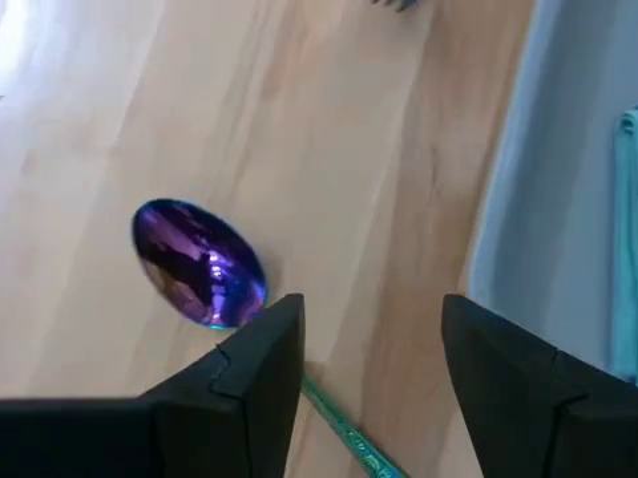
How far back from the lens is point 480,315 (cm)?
8.9 cm

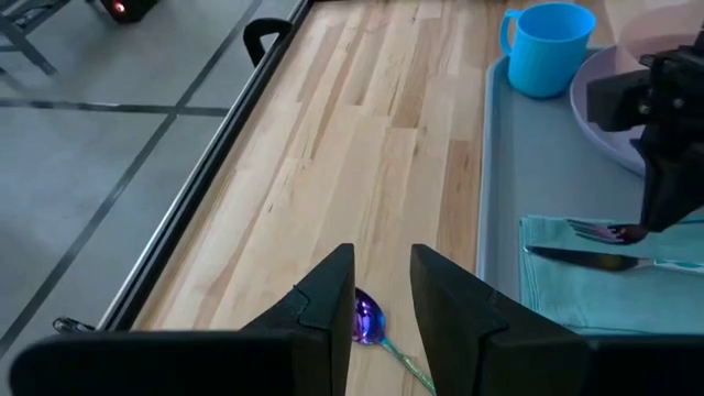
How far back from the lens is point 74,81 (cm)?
258.9 cm

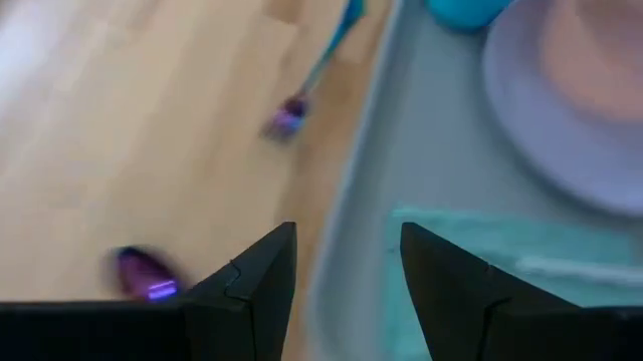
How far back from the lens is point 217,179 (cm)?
27.5 cm

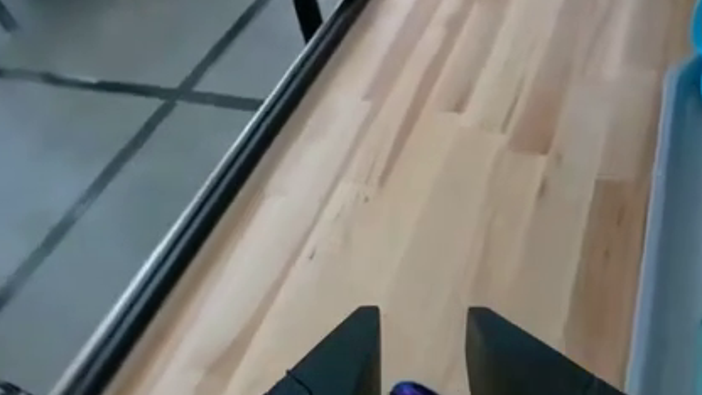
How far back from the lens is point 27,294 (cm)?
171.8 cm

